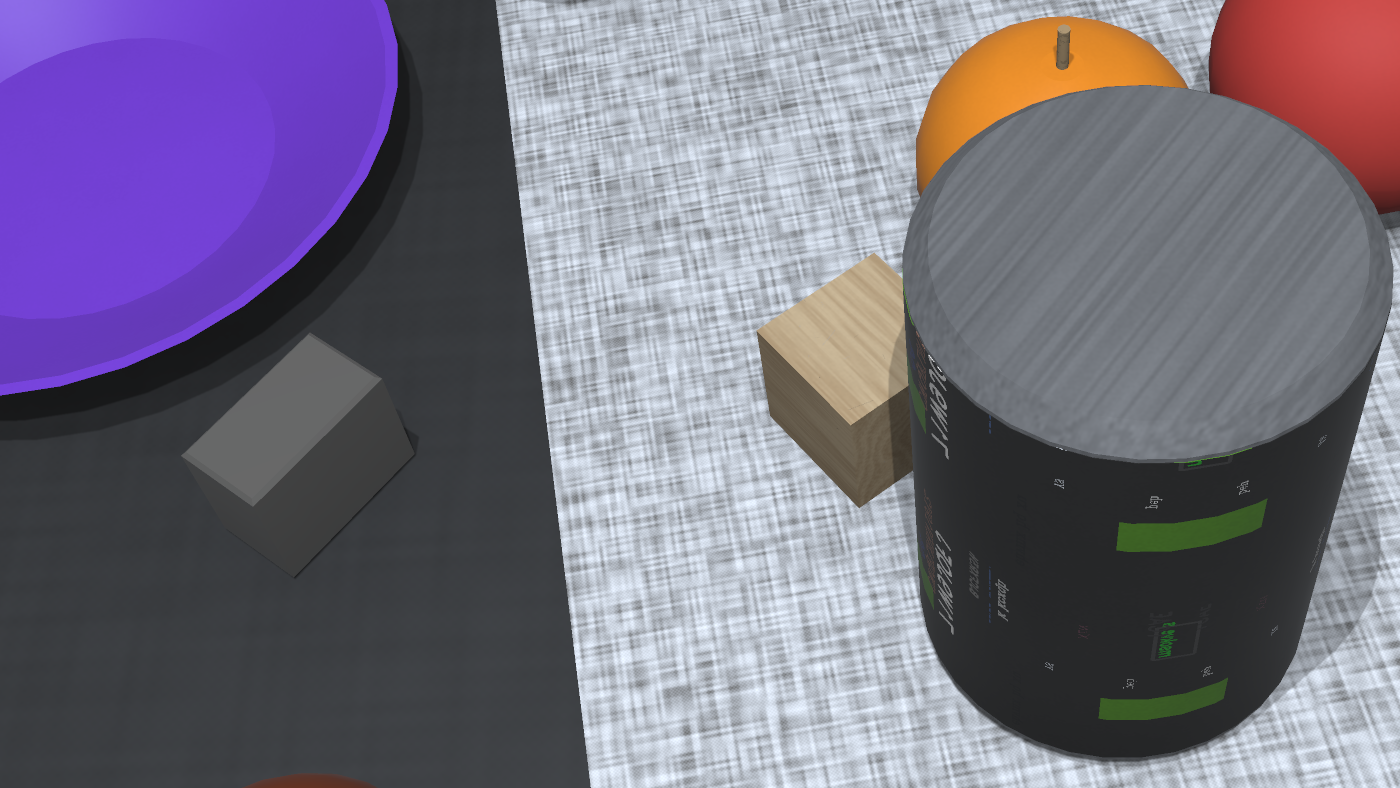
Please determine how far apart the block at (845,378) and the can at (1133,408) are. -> 11.2 centimeters.
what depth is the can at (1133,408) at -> 28.0 centimeters.
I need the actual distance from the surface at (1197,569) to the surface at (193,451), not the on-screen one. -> 20.4 centimeters.
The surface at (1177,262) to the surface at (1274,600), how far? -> 6.8 centimeters.
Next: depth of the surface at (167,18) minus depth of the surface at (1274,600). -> 18.3 centimeters.
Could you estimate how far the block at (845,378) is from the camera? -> 38.6 centimeters.
